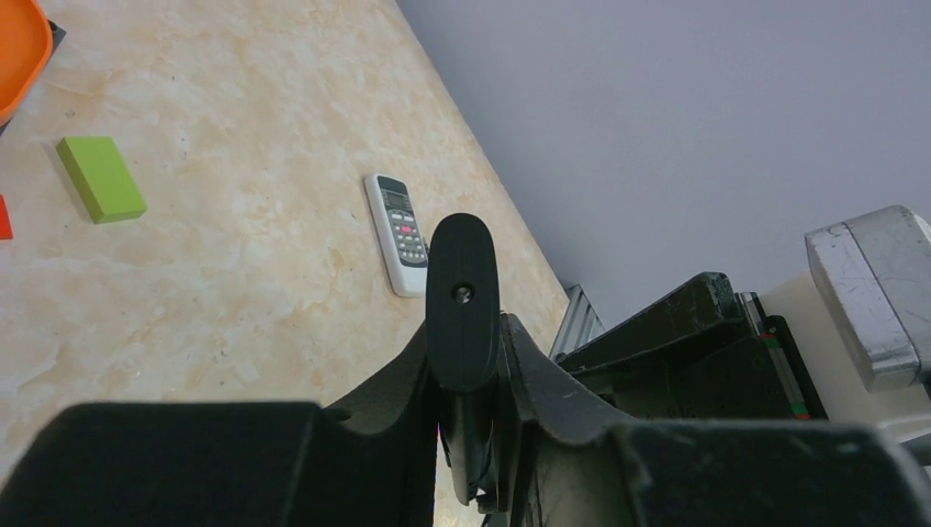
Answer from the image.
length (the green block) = 54 millimetres
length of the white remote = 132 millimetres
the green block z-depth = 276 millimetres
